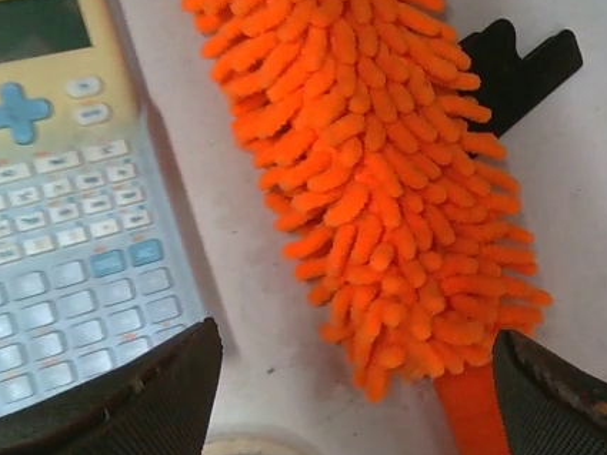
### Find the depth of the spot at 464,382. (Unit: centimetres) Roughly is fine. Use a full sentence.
The estimated depth of the spot at 464,382 from the camera is 21 cm.

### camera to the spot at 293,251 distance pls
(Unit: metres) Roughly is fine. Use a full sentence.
The range from the camera to the spot at 293,251 is 0.21 m.

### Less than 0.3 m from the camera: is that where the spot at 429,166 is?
yes

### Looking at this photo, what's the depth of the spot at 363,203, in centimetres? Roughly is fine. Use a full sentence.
The depth of the spot at 363,203 is 20 cm.

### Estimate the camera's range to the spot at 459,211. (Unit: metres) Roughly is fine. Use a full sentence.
The camera sees the spot at 459,211 at a depth of 0.20 m.

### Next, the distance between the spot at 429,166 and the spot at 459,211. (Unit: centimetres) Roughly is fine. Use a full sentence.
A string stretched from the spot at 429,166 to the spot at 459,211 would measure 2 cm.

